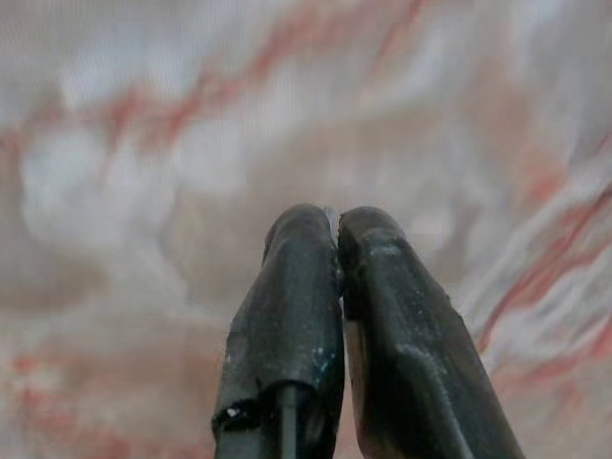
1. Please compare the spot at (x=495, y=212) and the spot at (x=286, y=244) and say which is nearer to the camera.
The spot at (x=286, y=244).
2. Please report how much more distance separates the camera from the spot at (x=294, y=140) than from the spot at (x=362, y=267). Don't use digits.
Ten centimetres.
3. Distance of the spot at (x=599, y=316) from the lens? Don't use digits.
Twenty-five centimetres.
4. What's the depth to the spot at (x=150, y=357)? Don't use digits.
Twenty centimetres.
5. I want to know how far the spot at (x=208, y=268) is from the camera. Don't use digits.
Nineteen centimetres.
